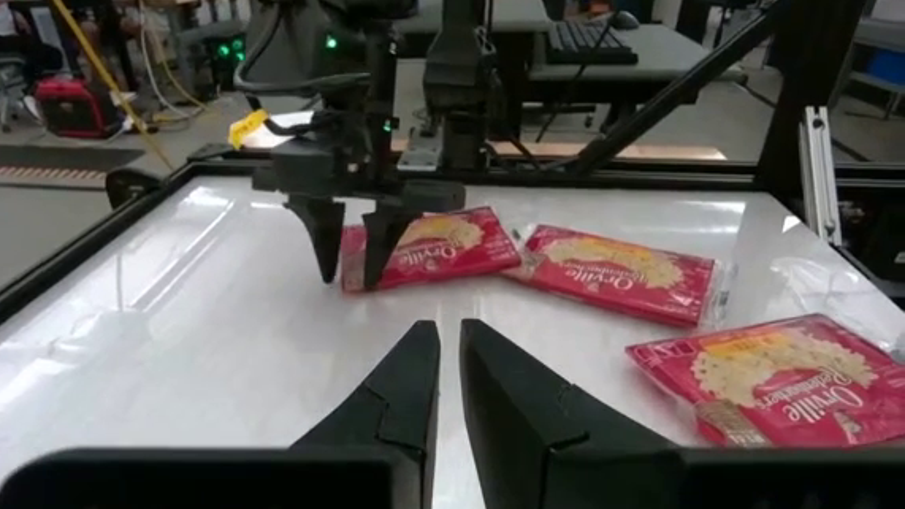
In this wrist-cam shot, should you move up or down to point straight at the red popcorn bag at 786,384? Down
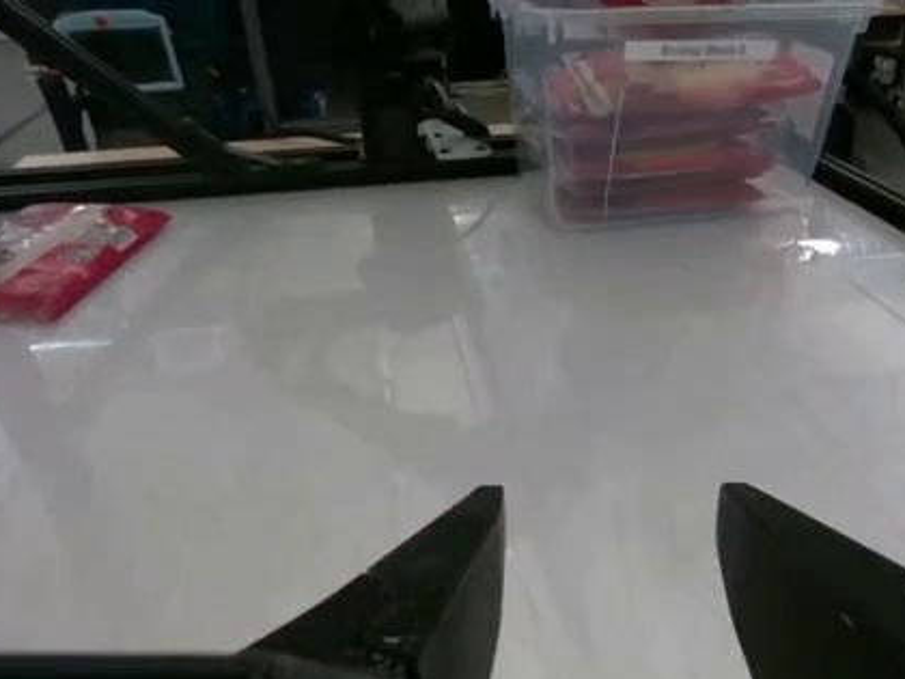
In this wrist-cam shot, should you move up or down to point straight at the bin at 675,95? Up
